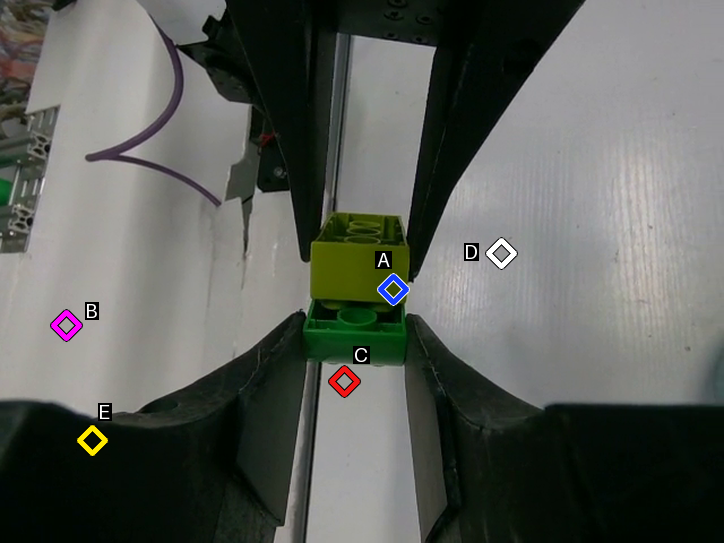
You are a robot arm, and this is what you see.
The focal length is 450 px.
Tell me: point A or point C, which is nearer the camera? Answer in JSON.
{"result": "point A"}
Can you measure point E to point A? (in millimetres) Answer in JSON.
{"result_mm": 106}
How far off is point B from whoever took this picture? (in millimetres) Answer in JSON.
{"result_mm": 582}
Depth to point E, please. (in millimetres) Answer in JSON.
{"result_mm": 41}
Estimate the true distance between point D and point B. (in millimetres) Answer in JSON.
{"result_mm": 561}
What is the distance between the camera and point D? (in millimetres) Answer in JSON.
{"result_mm": 361}
